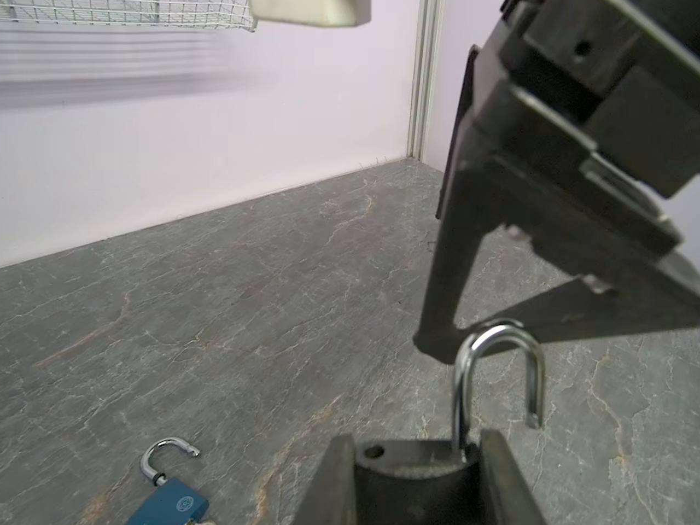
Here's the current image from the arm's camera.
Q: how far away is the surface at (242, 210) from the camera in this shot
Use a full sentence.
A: The camera is separated from the surface at (242, 210) by 64.7 cm.
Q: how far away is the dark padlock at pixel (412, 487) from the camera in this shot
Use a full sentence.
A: The camera is separated from the dark padlock at pixel (412, 487) by 8.6 cm.
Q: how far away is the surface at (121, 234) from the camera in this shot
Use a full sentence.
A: The camera is separated from the surface at (121, 234) by 59.1 cm.
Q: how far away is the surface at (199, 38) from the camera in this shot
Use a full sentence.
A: The camera is separated from the surface at (199, 38) by 57.1 cm.
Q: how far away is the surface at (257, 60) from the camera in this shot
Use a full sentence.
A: The camera is separated from the surface at (257, 60) by 62.6 cm.
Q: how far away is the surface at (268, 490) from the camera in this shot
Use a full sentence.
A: The camera is separated from the surface at (268, 490) by 30.2 cm.
